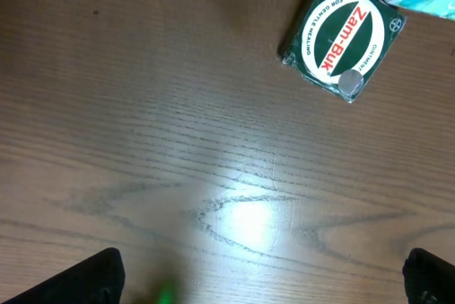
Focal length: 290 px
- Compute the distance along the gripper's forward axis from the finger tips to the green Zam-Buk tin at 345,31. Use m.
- The gripper's remaining advance to be level with the green Zam-Buk tin at 345,31 is 0.135 m.
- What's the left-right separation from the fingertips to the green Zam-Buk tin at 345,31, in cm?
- Measured sideways from the fingers, the position of the green Zam-Buk tin at 345,31 is 5.5 cm right.
